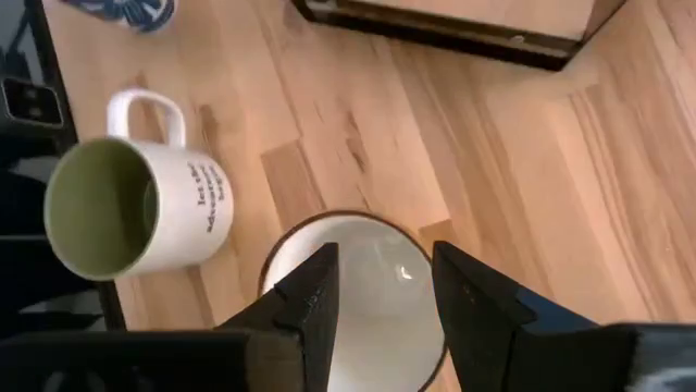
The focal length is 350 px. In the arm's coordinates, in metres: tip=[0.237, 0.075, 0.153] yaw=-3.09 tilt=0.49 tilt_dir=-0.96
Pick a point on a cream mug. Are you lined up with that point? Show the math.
Cream mug: pixel (191, 209)
Going straight down, the gripper lands at: (428, 231)
Error right in the image ≈ -0.158 m
Error up in the image ≈ 0.015 m
Image right, in the arm's axes = (cos(yaw), sin(yaw)) = (cos(-3.09), sin(-3.09)) = (-0.999, -0.052)
Image up, in the arm's axes = (-sin(yaw), cos(yaw)) = (0.052, -0.999)
Move = error right × image right + error up × image up = -0.158 × (-0.999, -0.052) + 0.015 × (0.052, -0.999) = (0.159, -0.007) m
Goal = tip + move = (0.237, 0.075) + (0.159, -0.007) = (0.396, 0.068) m
Length of the move = √(0.159² + (-0.007)²) = 0.159 m
Lined up (within 0.02 m)? 0.159 ≥ 0.02, so no
